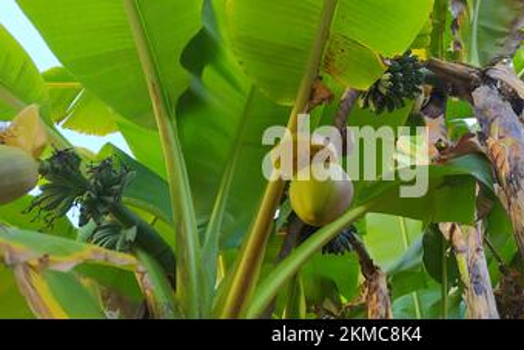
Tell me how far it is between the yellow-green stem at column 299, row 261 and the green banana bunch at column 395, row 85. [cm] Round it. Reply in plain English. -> That's roughly 49 cm.
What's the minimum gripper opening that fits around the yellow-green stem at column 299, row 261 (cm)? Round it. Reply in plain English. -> About 3 cm, judging by the image.
